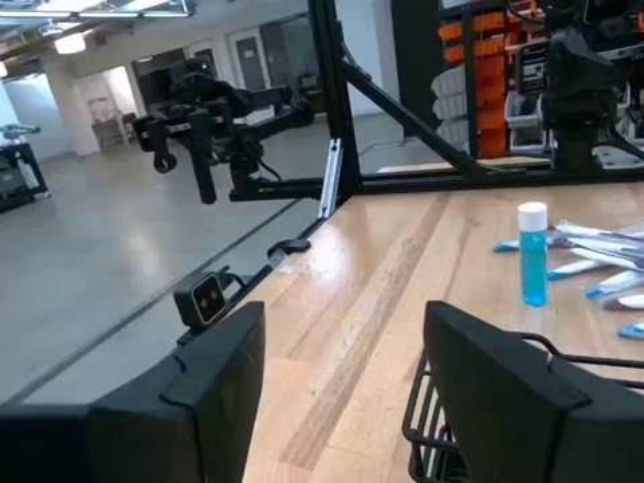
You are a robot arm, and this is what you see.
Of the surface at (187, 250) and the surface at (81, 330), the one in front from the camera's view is the surface at (81, 330).
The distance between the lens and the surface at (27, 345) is 2.25 m.
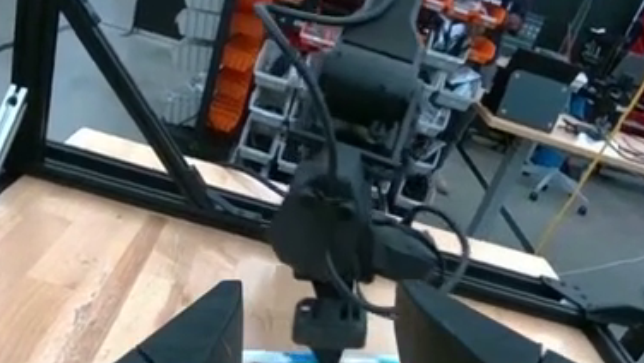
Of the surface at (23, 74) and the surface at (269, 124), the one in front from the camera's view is the surface at (23, 74).
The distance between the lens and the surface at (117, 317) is 0.47 m.
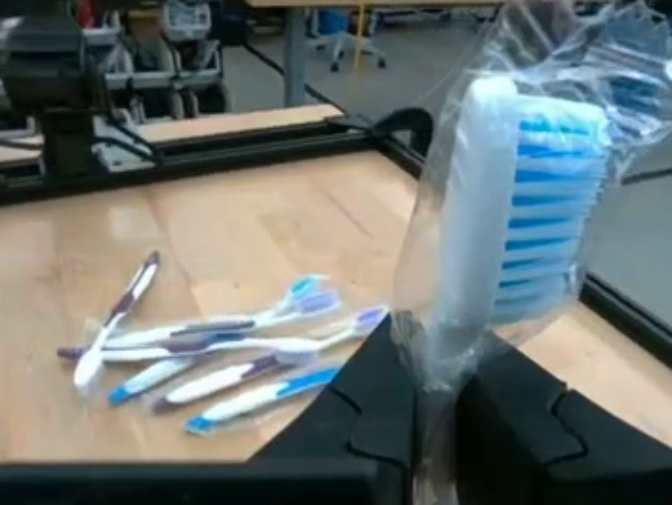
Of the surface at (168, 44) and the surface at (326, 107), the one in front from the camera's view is the surface at (326, 107).
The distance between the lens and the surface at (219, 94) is 2.41 m.
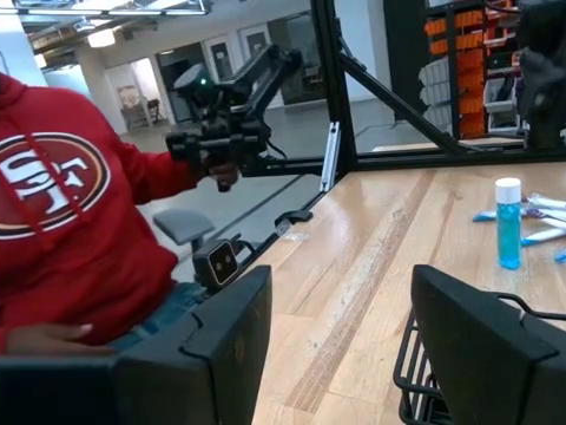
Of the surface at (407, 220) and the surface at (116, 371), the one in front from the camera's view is the surface at (116, 371).
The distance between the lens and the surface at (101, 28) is 4.56 m.
